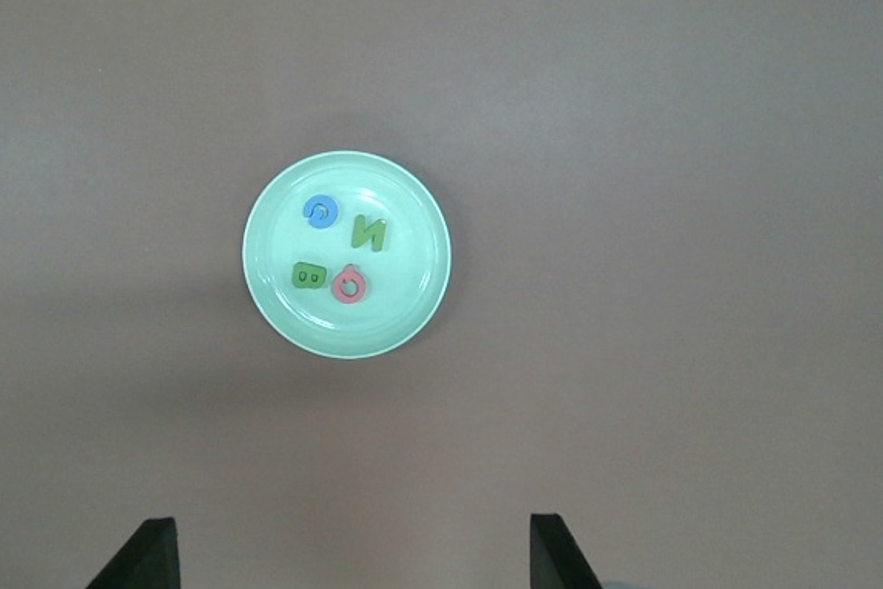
width of the green plate located at (x=347, y=249) in scene: 0.20 m
